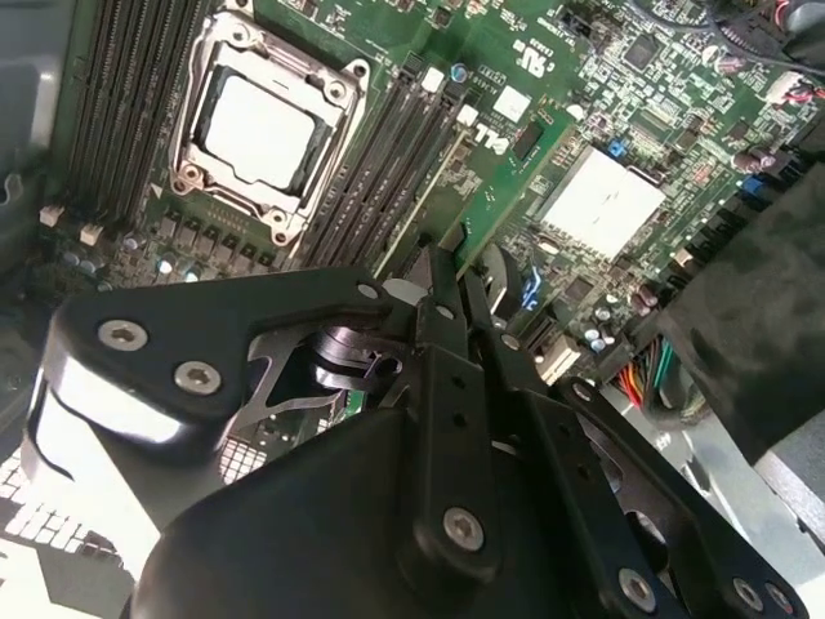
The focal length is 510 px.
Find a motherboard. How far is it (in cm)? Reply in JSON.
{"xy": [529, 96], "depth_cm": 22.9}
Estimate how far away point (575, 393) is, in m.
0.122
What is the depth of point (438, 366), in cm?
9.8
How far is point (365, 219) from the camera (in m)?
0.261
